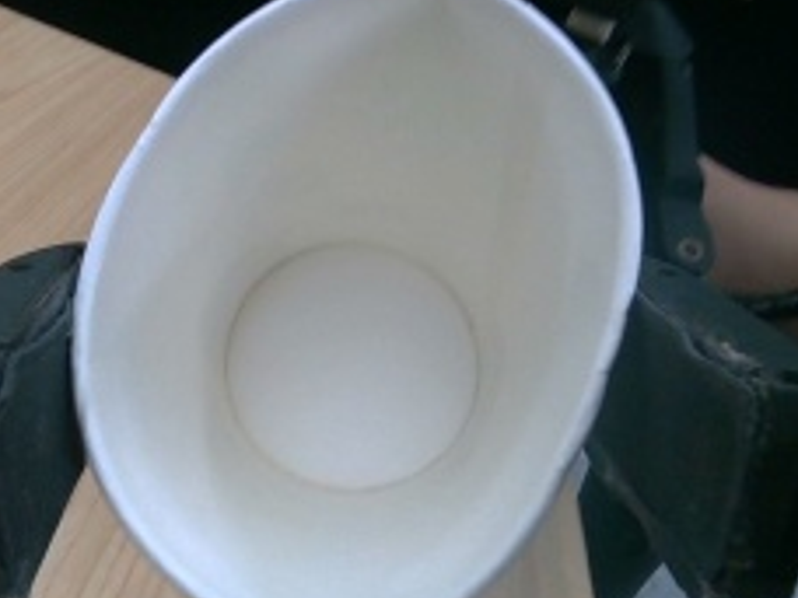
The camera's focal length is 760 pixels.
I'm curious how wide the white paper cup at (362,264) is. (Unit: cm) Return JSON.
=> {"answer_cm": 6.3}
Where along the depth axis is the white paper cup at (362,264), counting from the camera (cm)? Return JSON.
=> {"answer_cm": 14.6}
